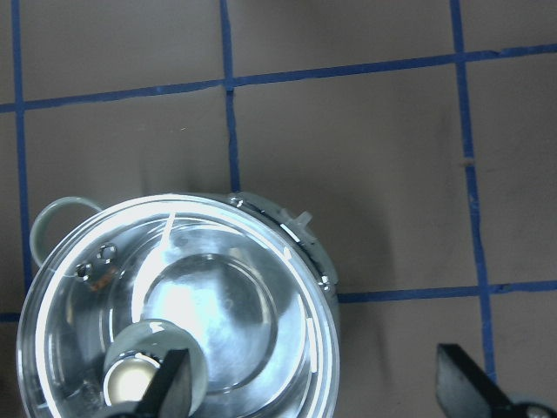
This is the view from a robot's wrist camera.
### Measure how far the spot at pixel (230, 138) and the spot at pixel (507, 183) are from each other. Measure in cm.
About 28.7 cm, straight-line.

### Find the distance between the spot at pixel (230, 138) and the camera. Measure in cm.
That's 43.0 cm.

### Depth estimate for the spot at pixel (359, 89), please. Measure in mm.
The depth is 419 mm.

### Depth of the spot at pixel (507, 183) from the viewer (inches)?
About 15.8 in.

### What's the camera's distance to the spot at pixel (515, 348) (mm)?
Depth: 396 mm.

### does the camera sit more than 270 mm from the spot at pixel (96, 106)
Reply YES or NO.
YES

